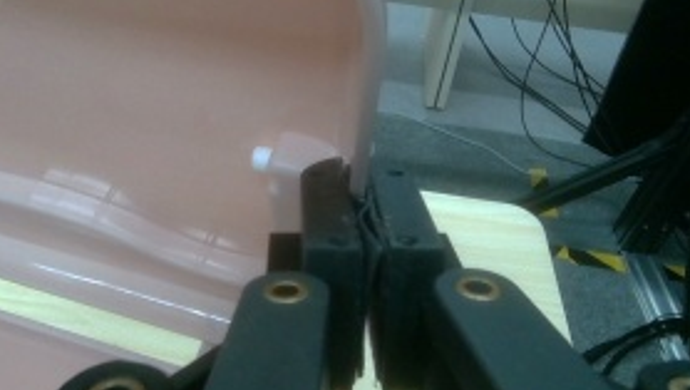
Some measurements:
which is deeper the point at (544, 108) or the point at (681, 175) The point at (544, 108)
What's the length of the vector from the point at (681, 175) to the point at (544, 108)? 0.60 m
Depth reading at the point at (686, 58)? 1.12 m
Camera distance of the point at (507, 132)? 1.57 m
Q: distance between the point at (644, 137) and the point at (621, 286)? 0.34 m
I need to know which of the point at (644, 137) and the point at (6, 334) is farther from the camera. The point at (644, 137)
